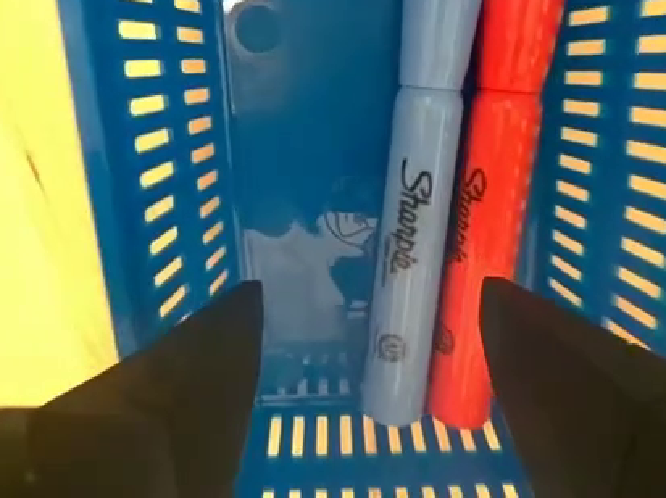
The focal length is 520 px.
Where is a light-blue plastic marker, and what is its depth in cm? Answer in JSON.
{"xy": [442, 0], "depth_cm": 11.8}
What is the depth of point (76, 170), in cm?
15.0
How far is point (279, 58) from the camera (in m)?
0.137
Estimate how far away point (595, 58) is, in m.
0.120
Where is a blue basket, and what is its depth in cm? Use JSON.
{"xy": [229, 13], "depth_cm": 13.4}
